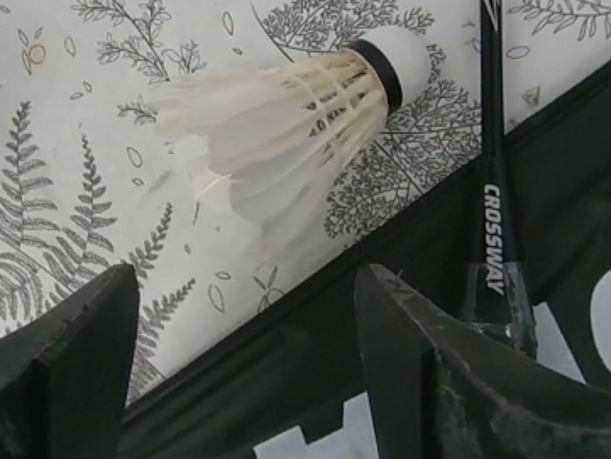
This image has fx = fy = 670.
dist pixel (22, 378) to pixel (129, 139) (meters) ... 0.168
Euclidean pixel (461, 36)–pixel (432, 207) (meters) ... 0.060
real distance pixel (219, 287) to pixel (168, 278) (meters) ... 0.019
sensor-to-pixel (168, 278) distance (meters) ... 0.234
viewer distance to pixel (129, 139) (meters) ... 0.239
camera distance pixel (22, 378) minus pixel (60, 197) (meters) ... -0.160
